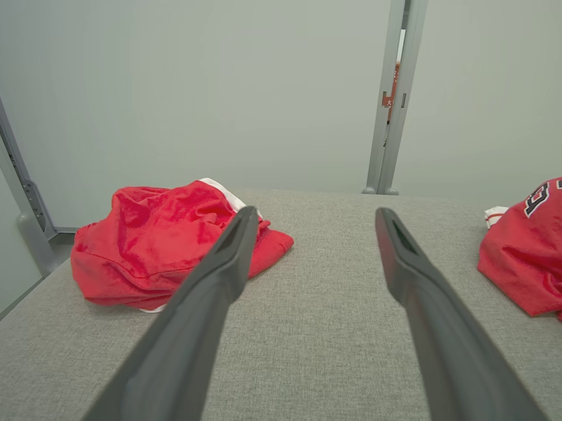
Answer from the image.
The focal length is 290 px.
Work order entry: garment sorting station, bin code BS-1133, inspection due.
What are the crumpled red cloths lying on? A grey, carpet-like surface
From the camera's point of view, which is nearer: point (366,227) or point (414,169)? point (366,227)
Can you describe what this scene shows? Two crumpled pieces of red fabric lie on a grey, carpet-like surface, one to the left and one at the right edge. Two dark gripper fingers reach in from the bottom of the view. Behind the surface are pale panels with grey metal posts.
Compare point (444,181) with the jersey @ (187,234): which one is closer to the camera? the jersey @ (187,234)
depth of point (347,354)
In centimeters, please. 22.4 cm
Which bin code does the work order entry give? BS-1133
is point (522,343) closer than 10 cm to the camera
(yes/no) no
